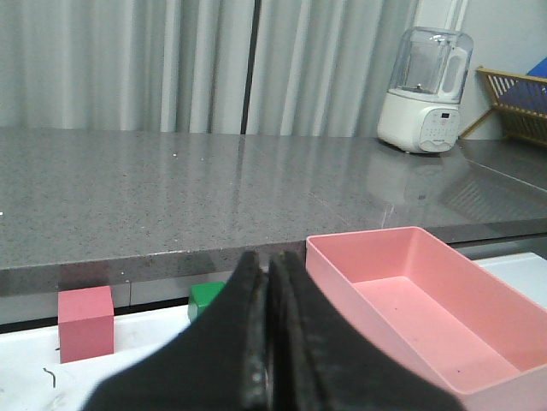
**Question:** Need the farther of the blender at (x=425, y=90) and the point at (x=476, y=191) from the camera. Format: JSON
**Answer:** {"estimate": "blender at (x=425, y=90)"}

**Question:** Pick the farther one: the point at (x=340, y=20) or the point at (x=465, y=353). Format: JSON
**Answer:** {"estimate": "point at (x=340, y=20)"}

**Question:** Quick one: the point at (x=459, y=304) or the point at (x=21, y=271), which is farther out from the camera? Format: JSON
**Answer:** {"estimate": "point at (x=459, y=304)"}

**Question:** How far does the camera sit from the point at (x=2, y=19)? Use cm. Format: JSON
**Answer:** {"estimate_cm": 92.3}

